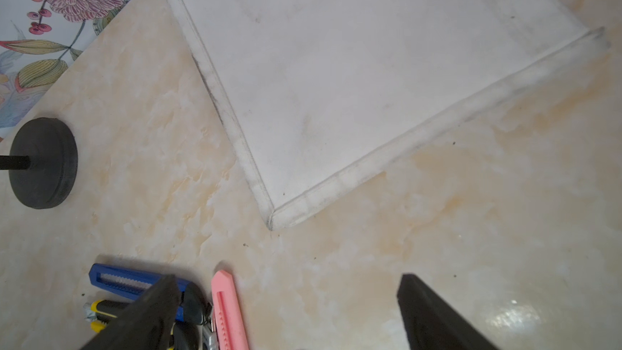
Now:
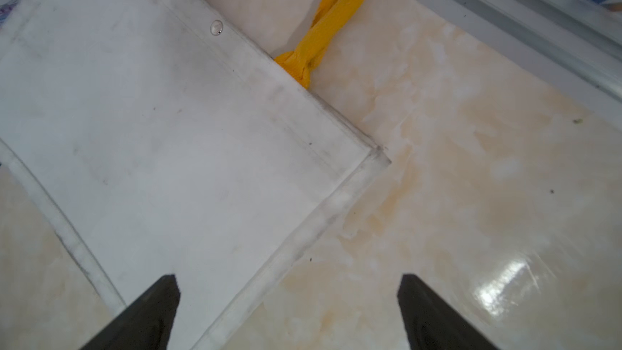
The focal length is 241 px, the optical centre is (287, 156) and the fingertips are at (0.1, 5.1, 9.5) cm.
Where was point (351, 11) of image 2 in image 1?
out of view
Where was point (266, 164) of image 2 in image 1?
[450, 31]
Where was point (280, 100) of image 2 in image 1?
out of view
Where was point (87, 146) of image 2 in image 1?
out of view
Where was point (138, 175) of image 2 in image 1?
[295, 19]
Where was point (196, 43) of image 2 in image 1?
out of view
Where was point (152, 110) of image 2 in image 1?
out of view
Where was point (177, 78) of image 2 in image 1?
out of view
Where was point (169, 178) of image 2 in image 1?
[329, 28]
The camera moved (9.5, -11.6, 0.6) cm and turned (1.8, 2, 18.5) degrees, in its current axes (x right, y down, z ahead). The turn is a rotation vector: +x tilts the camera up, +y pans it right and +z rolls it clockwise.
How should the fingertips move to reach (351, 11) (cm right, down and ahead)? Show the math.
In image 1: out of view, so can't triangulate
Depth by eye ≈ 16.3 cm
Right of the camera ≈ 4.3 cm
Down from the camera ≈ -9.1 cm
From the fingertips = (right, down, depth) - fingertips = (4.3, -9.1, 16.3) - (0.1, 5.1, 9.5) = (4.2, -14.2, 6.8) cm
Between the fingers? no
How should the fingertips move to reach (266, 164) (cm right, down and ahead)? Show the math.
In image 1: (450, 31)
Lens distortion: small
Corrected for the turn = (450, 31) rotated by (-1.8, -2, -18.5) degrees = (391, 1)
Shift in y = 1 - 164 = -163 px
Pixels from centre = 1 - 156 = -155 px
Depth = (focal length * move down - pixels from centre * move ahead) / shift = (241 * (-11.6) - (-155) * 0.6) / (-163) = (-2795.6 - (-93)) / (-163) = -2702.6 / (-163) = 16.6 cm
Right of the camera = (x - centre x) * depth / focal length = (266 - 287) * 16.6 / 241 = -1.4 cm
Down from the camera = (y - centre y) * depth / focal length = (164 - 156) * 16.6 / 241 = 0.6 cm
From the fingertips = (right, down, depth) - fingertips = (-1.4, 0.6, 16.6) - (0.1, 5.1, 9.5) = (-1.5, -4.5, 7.1) cm
Between the fingers? no
